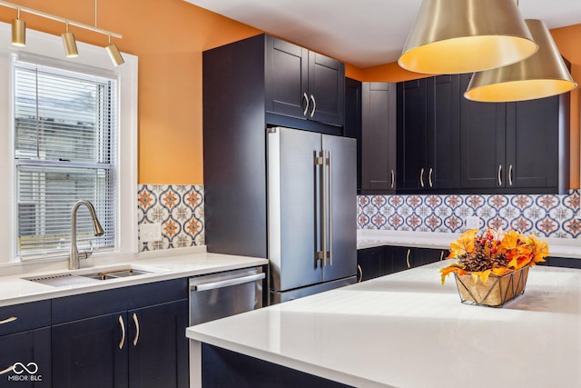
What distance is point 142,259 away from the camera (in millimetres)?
3119

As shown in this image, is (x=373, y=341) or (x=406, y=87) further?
(x=406, y=87)

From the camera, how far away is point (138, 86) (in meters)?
3.14

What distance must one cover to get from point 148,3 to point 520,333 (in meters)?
2.95

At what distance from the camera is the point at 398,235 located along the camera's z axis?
16.3ft

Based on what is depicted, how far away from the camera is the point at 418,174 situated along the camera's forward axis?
14.5 feet

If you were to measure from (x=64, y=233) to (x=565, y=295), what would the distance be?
2535mm

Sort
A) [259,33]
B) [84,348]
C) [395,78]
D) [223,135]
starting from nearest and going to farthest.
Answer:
[84,348] → [223,135] → [259,33] → [395,78]

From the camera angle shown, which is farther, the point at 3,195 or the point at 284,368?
the point at 3,195

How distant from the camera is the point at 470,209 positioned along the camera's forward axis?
14.7 feet

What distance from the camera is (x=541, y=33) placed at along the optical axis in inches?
71.9

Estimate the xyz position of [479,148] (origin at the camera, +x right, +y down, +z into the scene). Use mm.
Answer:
(1602, -384, 4094)

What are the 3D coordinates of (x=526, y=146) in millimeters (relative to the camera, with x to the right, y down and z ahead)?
(1882, -376, 3850)

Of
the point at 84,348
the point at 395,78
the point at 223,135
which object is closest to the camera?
the point at 84,348

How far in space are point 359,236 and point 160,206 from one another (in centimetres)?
245

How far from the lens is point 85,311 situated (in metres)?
2.19

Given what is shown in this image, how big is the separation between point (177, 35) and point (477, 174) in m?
2.66

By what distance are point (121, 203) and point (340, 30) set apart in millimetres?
2348

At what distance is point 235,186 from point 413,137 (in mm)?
1958

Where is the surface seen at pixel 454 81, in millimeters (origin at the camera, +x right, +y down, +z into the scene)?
(1432, -984, 4227)

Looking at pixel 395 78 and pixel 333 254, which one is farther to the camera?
pixel 395 78

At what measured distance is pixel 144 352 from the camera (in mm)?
2438

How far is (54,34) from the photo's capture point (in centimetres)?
273
